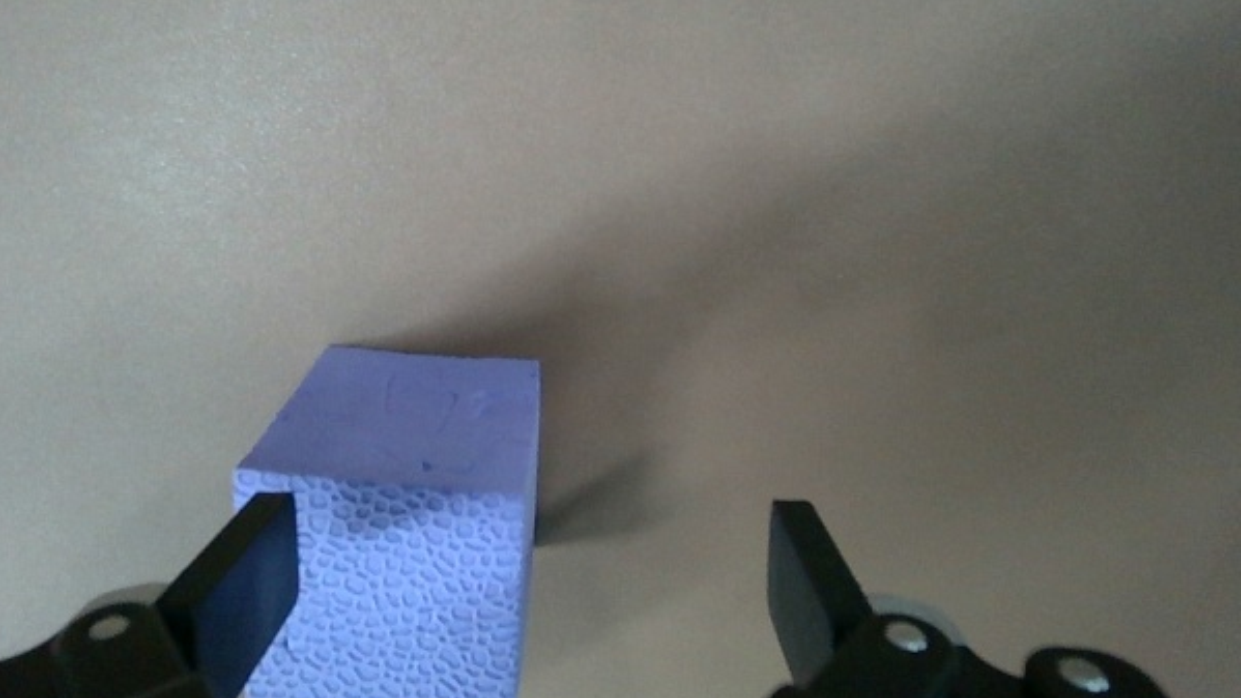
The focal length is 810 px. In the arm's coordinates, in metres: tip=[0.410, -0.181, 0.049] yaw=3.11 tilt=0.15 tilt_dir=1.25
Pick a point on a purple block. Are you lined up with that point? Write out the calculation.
Purple block: pixel (396, 529)
Spot straight below the gripper: (534, 540)
Gap right in the image ~ -0.027 m
Gap up in the image ~ 0.004 m
Image right, in the arm's axes = (cos(yaw), sin(yaw)) = (cos(3.11), sin(3.11)) = (-1.000, 0.032)
Image up, in the arm's axes = (-sin(yaw), cos(yaw)) = (-0.032, -1.000)
Move = gap right * image right + gap up * image up = -0.027 * (-1.000, 0.032) + 0.004 * (-0.032, -1.000) = (0.027, -0.005) m
Target = tip + move = (0.410, -0.181) + (0.027, -0.005) = (0.437, -0.186) m
Distance to move = sqrt(0.027**2 + (-0.005)**2) = 0.027 m
Lined up (within 0.02 m)? 0.027 >= 0.02, so no
